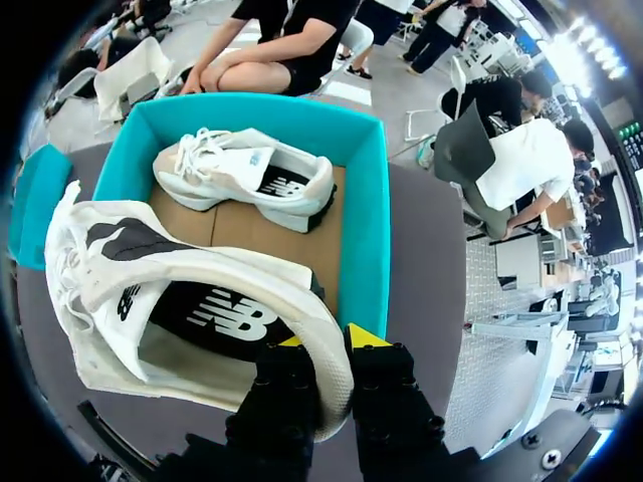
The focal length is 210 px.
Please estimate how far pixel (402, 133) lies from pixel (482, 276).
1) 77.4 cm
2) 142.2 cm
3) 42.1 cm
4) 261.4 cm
2
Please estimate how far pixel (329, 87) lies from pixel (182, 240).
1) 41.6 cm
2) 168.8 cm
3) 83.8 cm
2
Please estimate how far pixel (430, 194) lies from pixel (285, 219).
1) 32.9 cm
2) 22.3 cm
1
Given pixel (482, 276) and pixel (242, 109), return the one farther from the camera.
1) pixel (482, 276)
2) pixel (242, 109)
1
